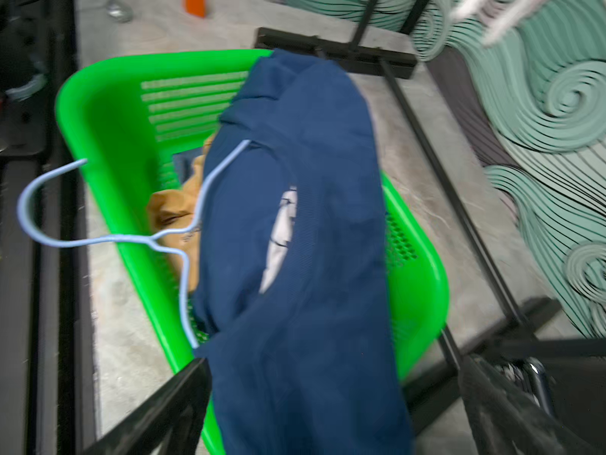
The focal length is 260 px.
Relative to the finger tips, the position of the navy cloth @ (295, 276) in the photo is higher.
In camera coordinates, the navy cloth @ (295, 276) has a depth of 20.0 centimeters.
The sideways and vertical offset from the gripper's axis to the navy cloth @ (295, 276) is 2.9 centimeters left and 3.5 centimeters down.
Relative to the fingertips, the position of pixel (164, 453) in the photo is lower.
